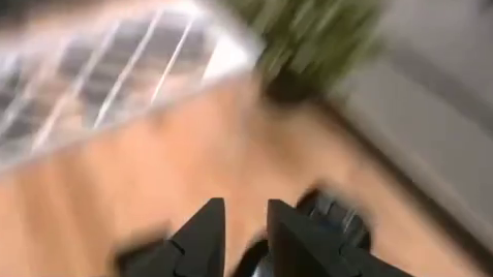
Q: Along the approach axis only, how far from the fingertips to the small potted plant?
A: approximately 9.4 inches
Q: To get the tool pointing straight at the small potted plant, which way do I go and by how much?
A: 3.0 inches right / 2.9 inches up
